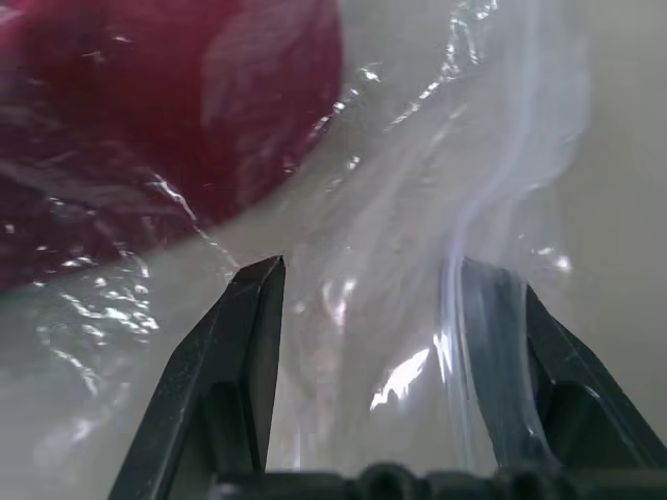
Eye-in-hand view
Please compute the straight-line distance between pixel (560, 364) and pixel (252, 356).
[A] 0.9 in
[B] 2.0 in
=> B
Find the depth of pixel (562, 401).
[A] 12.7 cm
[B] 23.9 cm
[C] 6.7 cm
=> C
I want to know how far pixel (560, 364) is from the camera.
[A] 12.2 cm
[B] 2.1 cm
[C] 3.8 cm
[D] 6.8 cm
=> D
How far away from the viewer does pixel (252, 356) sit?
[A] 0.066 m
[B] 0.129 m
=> A
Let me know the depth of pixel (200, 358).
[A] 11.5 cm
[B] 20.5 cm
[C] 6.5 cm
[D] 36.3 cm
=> C
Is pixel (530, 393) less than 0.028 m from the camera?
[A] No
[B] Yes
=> A
